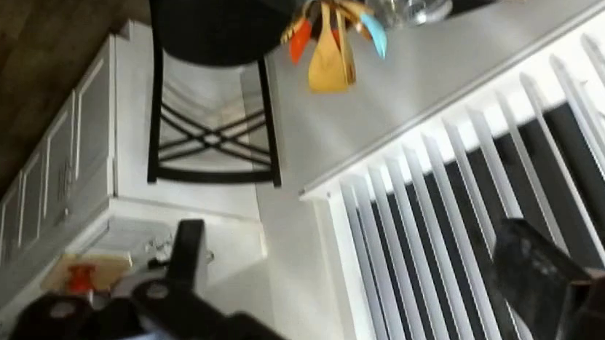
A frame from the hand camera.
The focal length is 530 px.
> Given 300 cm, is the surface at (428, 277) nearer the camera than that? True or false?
True.
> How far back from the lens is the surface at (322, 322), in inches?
69.2 in.
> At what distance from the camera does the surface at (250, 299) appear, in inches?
81.2 in.
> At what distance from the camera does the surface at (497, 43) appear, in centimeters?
153.5 cm.
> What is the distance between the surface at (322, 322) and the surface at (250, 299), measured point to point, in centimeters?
40.7 cm.
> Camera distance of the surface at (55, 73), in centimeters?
233.8 cm.
